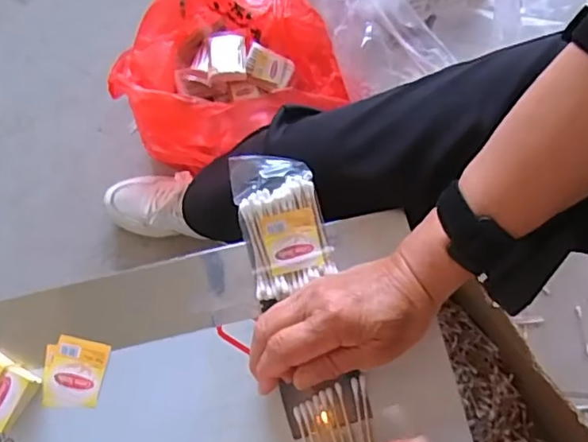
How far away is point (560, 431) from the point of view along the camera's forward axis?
2.390 ft

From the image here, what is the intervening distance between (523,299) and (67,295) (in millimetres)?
331

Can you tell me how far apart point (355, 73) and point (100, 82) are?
1.499 ft

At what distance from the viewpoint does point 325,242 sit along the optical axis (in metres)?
0.419

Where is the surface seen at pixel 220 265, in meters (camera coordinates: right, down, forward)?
(-0.056, 0.033, 0.420)

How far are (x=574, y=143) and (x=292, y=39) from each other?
60.3cm

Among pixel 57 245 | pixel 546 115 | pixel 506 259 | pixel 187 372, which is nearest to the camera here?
pixel 546 115

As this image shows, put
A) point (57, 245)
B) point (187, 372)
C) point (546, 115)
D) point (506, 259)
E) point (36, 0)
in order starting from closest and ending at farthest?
point (546, 115) → point (506, 259) → point (187, 372) → point (57, 245) → point (36, 0)

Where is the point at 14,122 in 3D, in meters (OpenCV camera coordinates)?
(-0.458, -0.161, 0.908)

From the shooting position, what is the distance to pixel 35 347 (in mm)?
415

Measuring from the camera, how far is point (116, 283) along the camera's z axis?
0.423m

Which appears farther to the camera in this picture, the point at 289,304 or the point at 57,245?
the point at 57,245

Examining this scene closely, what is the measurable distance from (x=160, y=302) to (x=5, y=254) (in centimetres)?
58.9

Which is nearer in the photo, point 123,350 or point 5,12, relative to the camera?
point 123,350

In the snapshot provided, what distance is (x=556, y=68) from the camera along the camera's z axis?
31.4 cm

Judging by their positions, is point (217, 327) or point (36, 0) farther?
point (36, 0)

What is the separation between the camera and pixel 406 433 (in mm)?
400

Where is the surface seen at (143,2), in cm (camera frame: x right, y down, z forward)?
(-27.3, -39.5, 101.1)

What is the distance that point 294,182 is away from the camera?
41.9cm

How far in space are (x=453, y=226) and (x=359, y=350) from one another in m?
0.099

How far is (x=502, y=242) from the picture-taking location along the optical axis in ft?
1.156

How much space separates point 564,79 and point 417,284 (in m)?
0.149

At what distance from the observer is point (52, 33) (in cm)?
97.7
